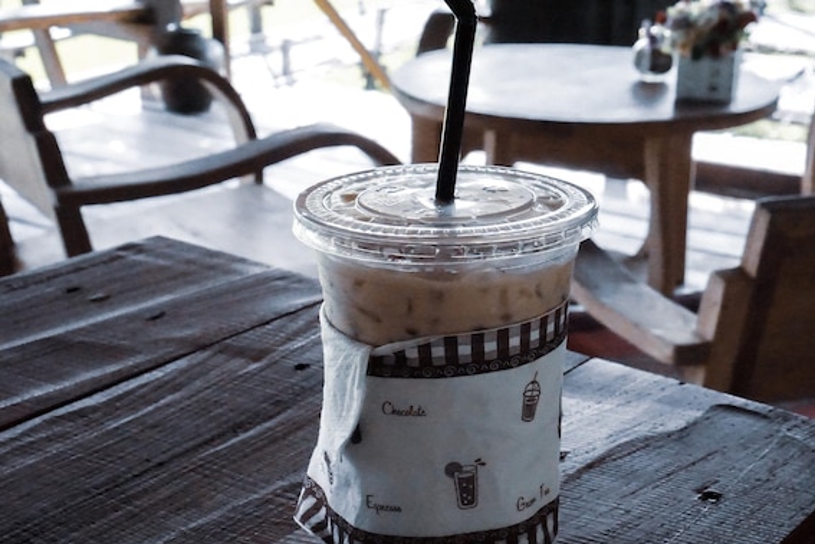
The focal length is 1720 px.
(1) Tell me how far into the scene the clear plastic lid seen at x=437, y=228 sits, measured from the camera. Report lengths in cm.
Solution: ~54.6cm
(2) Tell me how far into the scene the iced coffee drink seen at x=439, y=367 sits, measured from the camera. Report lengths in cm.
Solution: ~55.3cm
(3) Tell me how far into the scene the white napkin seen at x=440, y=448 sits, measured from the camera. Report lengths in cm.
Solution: ~55.8cm
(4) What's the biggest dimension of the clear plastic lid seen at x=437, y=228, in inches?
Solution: ~3.8in
